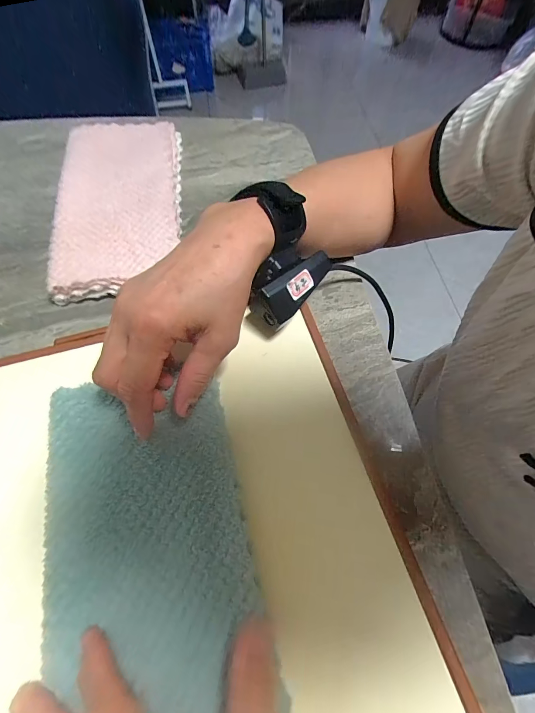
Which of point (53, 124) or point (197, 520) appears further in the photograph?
point (53, 124)

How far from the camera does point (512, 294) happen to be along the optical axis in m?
0.221

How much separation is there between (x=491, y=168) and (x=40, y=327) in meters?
0.369

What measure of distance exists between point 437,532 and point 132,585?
193mm

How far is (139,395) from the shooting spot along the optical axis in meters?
0.191

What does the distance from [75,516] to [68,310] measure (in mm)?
180

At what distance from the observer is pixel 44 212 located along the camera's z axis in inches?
13.66

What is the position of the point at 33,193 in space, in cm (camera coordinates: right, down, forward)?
(-25.9, -18.0, 36.4)

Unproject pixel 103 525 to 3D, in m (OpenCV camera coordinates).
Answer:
(-0.099, 0.101, 0.198)

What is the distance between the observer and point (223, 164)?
1.245ft

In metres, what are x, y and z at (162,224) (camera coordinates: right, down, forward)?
(-0.101, -0.127, 0.316)

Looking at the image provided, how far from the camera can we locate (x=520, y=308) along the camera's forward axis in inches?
8.66

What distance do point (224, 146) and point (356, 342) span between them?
289mm

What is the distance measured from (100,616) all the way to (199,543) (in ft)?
0.202

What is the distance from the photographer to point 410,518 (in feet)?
0.733

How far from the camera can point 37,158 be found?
38.4 cm

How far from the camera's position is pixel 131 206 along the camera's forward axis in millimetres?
329

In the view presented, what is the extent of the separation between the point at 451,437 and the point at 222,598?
0.242m

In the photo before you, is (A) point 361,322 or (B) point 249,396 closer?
(B) point 249,396

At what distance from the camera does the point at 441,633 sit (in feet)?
0.605

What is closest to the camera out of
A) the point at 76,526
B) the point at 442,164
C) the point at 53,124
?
the point at 76,526

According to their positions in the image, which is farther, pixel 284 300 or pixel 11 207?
pixel 11 207

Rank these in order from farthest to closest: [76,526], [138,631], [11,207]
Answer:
[11,207]
[76,526]
[138,631]
